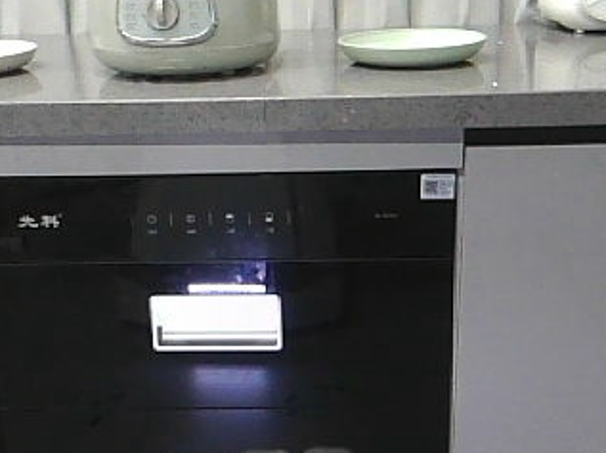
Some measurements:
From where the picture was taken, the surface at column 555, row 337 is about 45.7in away.
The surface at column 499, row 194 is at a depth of 43.6in.
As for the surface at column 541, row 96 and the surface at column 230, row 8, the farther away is the surface at column 230, row 8.
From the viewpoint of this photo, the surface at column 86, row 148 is 44.4in away.
